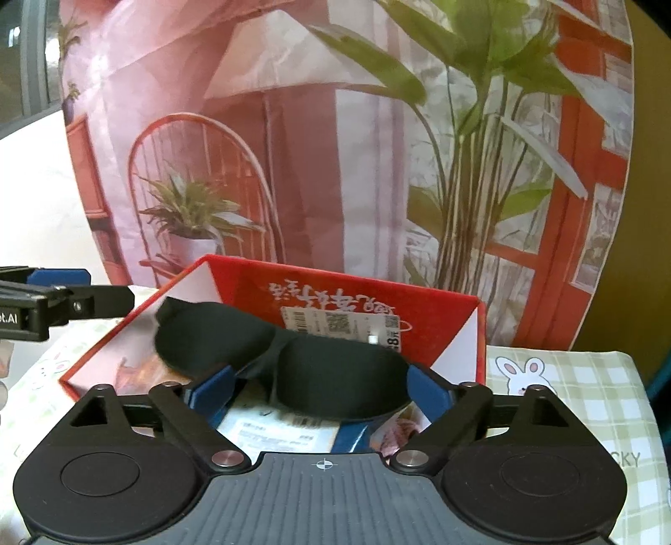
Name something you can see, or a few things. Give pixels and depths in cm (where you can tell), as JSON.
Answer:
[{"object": "green checked cloth", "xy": [587, 377]}, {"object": "box", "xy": [445, 306], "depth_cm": 26.7}, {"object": "white barcode label", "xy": [340, 323], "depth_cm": 32.6}]

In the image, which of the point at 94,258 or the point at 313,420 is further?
the point at 94,258

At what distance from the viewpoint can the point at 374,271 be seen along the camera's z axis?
480mm

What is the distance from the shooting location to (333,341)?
0.26m

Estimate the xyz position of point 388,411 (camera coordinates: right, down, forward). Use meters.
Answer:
(0.047, 0.082, 0.202)

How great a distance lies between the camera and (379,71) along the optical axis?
1.019ft

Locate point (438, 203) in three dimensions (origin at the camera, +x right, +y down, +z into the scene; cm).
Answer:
(15.4, -11.7, 37.8)

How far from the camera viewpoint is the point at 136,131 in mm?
514

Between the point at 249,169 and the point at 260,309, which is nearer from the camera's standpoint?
the point at 260,309

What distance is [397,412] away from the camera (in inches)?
8.14

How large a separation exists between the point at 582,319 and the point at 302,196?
475 mm

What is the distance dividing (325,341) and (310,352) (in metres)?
0.02

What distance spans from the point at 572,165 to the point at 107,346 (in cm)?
54.7

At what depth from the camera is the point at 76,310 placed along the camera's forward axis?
156 mm

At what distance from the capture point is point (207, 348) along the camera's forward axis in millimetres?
250

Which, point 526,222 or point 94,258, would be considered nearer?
point 526,222

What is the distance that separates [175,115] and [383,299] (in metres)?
0.49

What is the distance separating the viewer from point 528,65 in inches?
8.86
